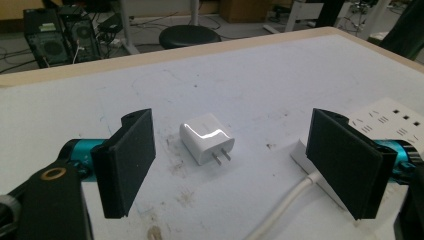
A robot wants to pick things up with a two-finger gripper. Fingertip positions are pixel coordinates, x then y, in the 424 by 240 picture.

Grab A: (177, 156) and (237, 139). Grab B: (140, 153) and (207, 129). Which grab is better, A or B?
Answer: A

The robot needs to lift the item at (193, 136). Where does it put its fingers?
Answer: [[172, 156], [233, 130]]

